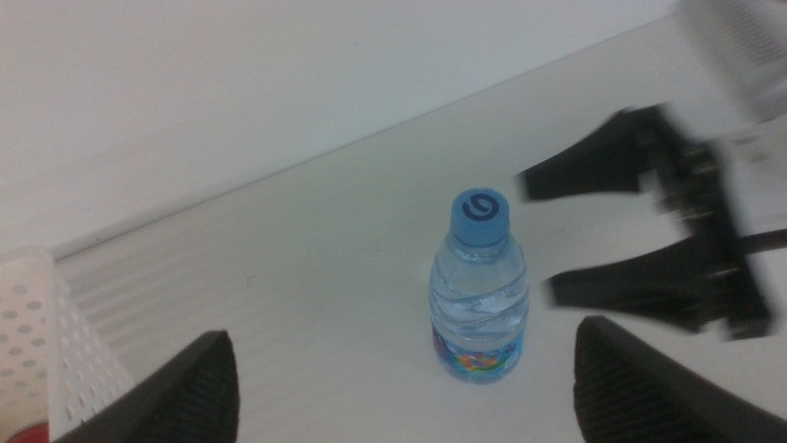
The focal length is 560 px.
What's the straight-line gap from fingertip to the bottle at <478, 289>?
0.217 m away.
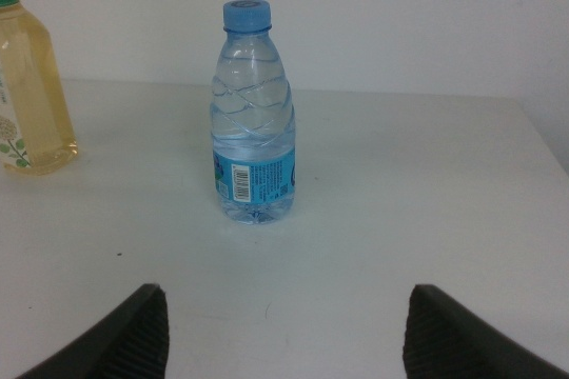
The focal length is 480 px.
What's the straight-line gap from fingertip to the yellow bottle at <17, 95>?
0.385 m away.
